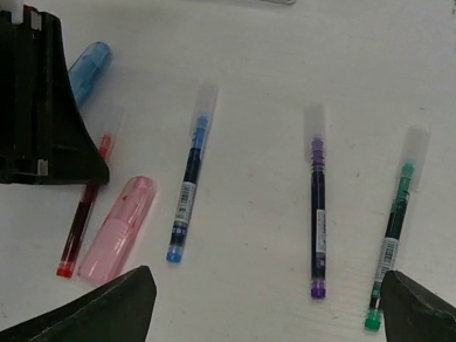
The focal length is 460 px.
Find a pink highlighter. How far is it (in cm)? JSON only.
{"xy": [102, 265], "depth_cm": 31.7}
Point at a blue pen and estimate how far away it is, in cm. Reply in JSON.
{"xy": [208, 91], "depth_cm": 36.1}
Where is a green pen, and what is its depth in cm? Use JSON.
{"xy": [416, 144], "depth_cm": 31.9}
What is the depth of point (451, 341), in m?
0.09
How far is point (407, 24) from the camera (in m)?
0.35
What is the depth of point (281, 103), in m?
0.35
